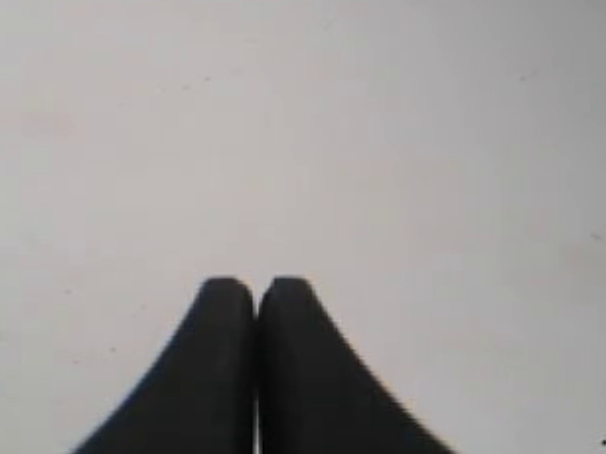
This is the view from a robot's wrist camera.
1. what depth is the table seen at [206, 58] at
52.8 cm
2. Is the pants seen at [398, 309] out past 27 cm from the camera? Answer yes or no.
The camera can't see the pants from here.
